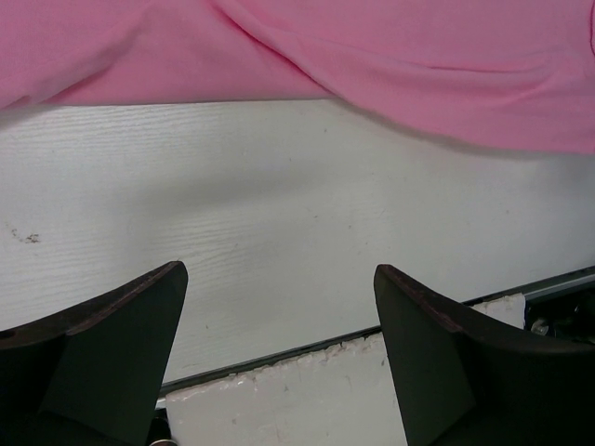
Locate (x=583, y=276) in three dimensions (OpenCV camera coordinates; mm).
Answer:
(364, 60, 451)

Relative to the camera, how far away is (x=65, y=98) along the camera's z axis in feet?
0.776

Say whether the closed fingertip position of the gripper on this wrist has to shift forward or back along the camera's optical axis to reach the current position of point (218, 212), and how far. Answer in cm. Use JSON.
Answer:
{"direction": "forward", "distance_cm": 13.9}

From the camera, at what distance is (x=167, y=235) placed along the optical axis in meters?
0.279

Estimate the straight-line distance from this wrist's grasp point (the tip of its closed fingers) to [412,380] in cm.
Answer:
6.5

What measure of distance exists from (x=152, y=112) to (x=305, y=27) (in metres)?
0.136

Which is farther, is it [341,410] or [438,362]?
[341,410]

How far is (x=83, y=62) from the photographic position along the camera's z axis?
0.236 meters

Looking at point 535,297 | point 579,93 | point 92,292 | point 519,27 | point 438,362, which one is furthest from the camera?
point 535,297

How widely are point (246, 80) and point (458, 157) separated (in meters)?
0.219

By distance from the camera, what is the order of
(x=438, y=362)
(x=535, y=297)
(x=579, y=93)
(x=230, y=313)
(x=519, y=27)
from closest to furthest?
(x=438, y=362), (x=230, y=313), (x=519, y=27), (x=579, y=93), (x=535, y=297)

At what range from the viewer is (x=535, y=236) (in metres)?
0.413

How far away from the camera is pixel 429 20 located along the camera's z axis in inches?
12.50

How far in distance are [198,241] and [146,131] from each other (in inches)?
3.54

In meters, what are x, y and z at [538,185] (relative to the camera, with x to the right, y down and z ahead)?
(0.272, -0.048, 0.399)

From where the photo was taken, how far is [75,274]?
26.3 centimetres

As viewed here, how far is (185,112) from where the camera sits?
26.7 cm

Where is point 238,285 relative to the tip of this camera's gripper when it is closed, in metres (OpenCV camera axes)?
(-0.041, 0.031, 0.157)

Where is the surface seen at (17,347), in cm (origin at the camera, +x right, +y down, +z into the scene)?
(-4.9, 2.1, 6.4)

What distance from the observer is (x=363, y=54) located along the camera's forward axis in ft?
0.980

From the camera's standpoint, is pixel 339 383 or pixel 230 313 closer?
pixel 230 313

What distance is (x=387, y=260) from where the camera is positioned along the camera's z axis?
35.2cm

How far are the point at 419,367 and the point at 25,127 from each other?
0.272 m

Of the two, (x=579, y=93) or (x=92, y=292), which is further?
(x=579, y=93)

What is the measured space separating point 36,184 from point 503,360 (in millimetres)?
283

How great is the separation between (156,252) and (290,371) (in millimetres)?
165

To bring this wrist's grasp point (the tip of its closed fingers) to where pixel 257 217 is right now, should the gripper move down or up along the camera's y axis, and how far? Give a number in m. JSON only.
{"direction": "up", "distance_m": 0.026}
